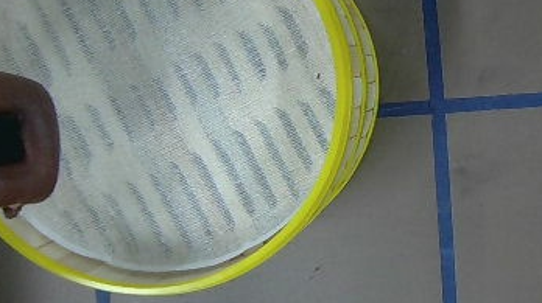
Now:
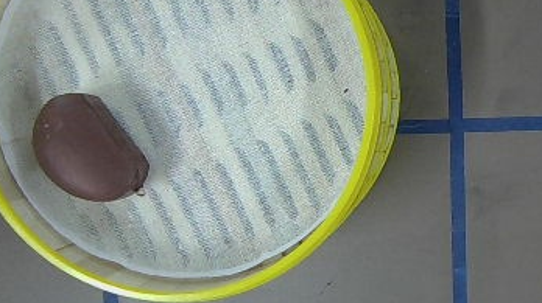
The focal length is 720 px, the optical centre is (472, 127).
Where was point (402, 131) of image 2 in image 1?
[384, 114]
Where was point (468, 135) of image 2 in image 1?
[449, 116]
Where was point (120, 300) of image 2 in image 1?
[109, 294]
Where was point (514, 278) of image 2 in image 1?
[502, 257]
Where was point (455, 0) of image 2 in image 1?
out of view
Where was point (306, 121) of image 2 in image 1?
[280, 110]
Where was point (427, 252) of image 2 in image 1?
[414, 234]
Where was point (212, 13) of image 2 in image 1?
[180, 4]
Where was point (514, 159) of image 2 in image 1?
[497, 138]
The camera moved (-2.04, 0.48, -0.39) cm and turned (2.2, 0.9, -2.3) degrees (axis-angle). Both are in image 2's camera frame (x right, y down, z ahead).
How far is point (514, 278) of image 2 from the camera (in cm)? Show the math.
Same point in image 1: (502, 257)
Lens distortion: small
With the camera's turn undone = (502, 257) rotated by (-2.2, -0.9, 2.3) degrees = (485, 287)
Shift in x = 485 − 514 = -29 px
Pixels from centre = 485 − 472 = 13 px
Depth = (focal length × move right − pixels from centre × move ahead) / shift = (720 × (-2.04) − 13 × (-0.39)) / (-29) = (-1468.8 − (-5.07)) / (-29) = -1463.73 / (-29) = 50.5 cm
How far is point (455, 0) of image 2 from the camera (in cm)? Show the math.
Same point in image 1: out of view, so can't triangulate
Depth ≈ 49.9 cm
